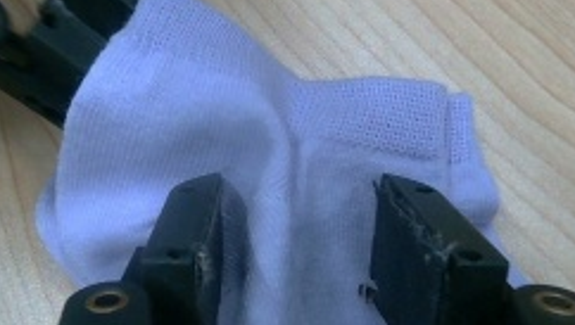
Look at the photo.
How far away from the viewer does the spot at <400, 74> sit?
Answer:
5 in
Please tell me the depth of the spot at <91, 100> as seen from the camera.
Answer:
3 in
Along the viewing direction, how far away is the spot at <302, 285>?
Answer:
4 in
